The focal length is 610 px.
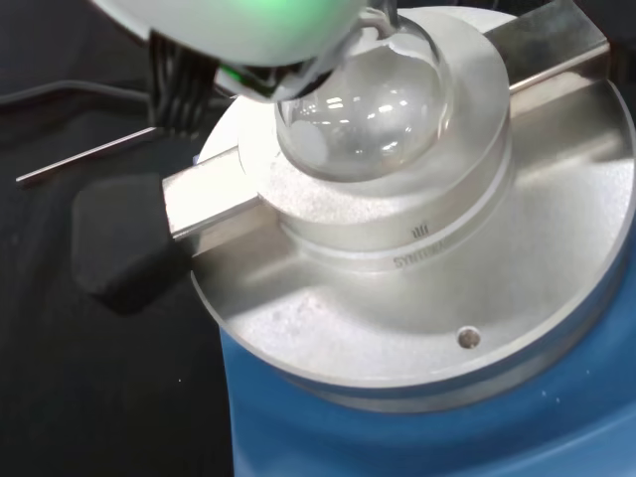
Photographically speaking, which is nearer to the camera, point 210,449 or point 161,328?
point 210,449

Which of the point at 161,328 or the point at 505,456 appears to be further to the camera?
the point at 161,328

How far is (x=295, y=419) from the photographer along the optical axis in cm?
19.9

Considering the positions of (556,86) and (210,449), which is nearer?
(556,86)

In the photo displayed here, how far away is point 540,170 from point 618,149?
2.2cm

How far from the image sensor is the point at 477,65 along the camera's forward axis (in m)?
0.163

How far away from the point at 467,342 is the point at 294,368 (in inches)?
1.83

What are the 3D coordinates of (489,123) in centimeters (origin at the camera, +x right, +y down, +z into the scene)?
(4.3, -2.9, 15.5)

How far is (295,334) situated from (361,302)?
0.021 m

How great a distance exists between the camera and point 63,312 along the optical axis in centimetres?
32.0

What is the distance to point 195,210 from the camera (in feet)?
0.577

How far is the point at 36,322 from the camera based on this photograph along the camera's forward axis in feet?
1.057

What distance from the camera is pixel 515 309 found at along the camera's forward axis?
158 mm

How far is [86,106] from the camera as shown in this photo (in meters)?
0.403

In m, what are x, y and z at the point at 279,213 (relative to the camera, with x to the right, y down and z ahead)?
(-0.011, -0.007, 0.167)

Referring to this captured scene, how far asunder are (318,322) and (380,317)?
0.69 inches

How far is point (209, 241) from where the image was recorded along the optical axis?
0.589 feet

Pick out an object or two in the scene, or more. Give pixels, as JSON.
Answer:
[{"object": "clear round-bottom flask", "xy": [362, 105]}]
